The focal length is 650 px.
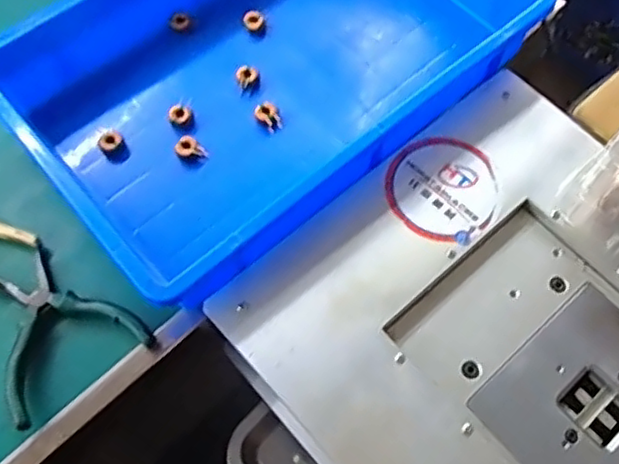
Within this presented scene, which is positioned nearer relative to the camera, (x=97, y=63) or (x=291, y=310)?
(x=291, y=310)

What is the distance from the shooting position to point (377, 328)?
0.49 meters

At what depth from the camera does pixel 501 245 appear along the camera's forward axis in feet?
1.74

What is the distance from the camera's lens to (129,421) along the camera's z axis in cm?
60.2

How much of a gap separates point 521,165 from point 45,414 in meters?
0.43

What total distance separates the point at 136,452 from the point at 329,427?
9.66 inches

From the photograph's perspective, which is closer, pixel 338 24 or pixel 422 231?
pixel 422 231

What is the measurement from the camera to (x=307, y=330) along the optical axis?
1.609 ft

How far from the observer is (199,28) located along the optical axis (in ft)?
2.18

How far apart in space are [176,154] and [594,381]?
397 mm

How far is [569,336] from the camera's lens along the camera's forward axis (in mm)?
498

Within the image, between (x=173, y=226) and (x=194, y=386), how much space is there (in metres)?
0.16

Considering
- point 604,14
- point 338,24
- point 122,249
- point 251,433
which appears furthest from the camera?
point 604,14

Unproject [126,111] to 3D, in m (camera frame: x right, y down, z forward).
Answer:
(-0.168, -0.111, 0.612)

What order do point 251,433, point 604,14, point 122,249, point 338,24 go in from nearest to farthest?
1. point 122,249
2. point 251,433
3. point 338,24
4. point 604,14

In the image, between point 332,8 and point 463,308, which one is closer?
point 463,308

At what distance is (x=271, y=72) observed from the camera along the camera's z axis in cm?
64.2

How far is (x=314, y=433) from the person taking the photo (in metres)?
0.46

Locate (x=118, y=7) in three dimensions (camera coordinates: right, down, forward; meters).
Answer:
(-0.175, -0.206, 0.612)

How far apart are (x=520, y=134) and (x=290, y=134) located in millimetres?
209

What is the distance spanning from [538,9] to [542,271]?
233mm

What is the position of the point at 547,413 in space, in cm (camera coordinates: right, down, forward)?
(17.6, 13.4, 47.3)

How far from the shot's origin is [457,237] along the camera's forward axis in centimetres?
52.1
